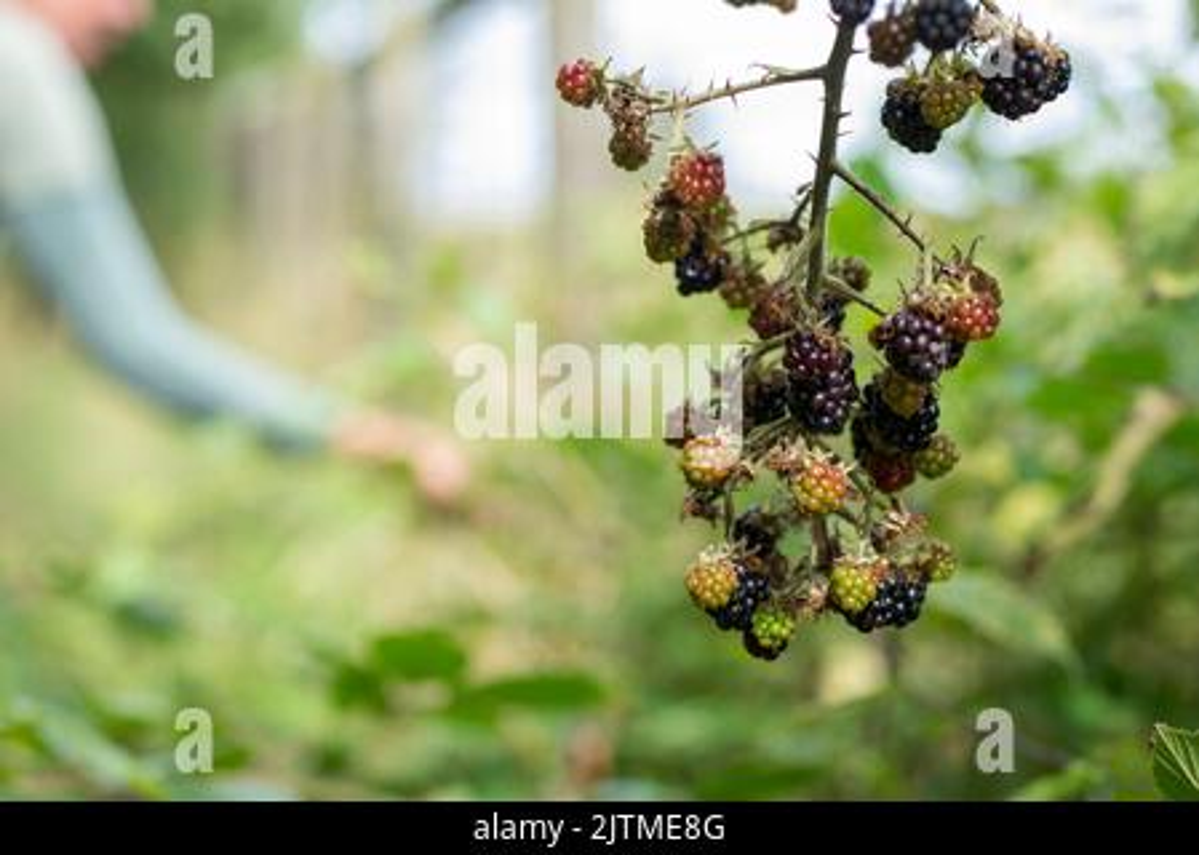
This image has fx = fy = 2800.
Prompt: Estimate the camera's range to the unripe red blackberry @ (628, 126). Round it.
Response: Somewhere near 0.64m.

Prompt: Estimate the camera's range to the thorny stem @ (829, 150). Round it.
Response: Somewhere near 0.62m.

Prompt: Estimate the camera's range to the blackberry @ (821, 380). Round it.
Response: Somewhere near 0.62m.

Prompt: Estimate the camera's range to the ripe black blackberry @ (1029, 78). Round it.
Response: Somewhere near 0.62m.

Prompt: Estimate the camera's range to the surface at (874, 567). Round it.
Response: Somewhere near 0.63m.

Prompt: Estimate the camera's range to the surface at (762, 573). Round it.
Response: Somewhere near 0.64m.

